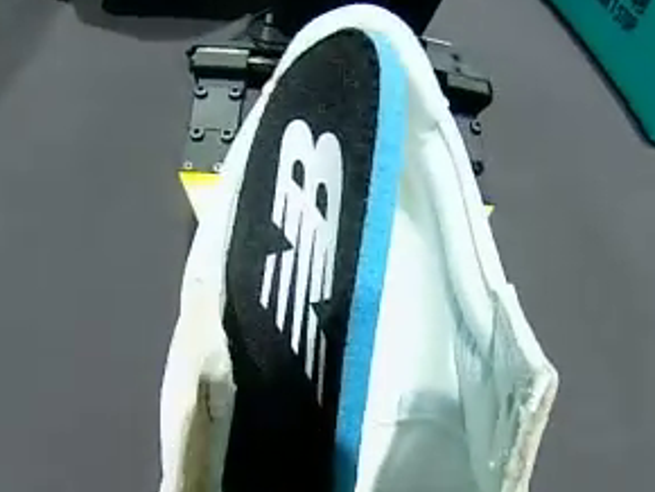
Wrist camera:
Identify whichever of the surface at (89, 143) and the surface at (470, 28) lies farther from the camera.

the surface at (470, 28)

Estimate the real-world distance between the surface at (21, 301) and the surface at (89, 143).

around 10.4 cm

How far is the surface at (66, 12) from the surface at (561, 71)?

around 41.9 cm

